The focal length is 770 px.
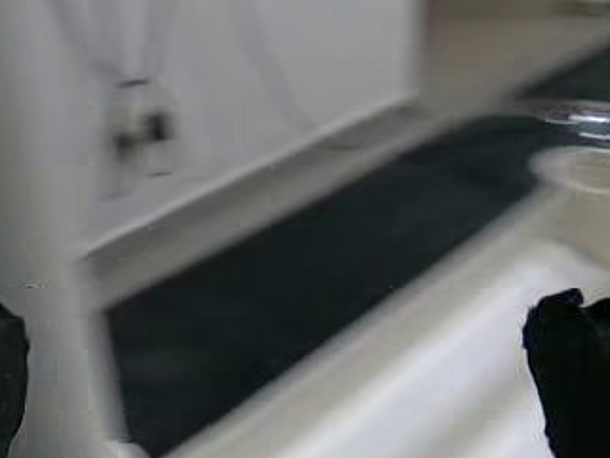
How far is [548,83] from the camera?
0.708m

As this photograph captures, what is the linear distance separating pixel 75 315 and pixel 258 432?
5.51 inches

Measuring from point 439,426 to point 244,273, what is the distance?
15.8 centimetres

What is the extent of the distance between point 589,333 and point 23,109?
0.102 m

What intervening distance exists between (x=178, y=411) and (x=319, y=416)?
0.063m

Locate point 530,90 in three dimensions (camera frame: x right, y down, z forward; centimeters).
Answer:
(19.1, -11.8, 68.4)

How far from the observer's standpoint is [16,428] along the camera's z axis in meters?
0.096

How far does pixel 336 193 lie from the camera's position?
0.506m

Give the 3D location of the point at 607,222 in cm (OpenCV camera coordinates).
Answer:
(15.1, -0.3, 40.6)

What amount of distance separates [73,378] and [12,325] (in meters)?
0.074

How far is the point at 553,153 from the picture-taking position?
1.796 ft

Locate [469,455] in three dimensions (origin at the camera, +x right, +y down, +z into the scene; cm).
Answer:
(6.1, 8.4, 29.0)

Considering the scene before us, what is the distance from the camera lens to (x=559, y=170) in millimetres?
460

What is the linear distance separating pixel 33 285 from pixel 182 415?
185 millimetres

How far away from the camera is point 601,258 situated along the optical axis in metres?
0.386

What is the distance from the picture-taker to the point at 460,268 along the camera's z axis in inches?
14.46

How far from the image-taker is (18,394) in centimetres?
9.7

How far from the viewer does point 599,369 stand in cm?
8.8
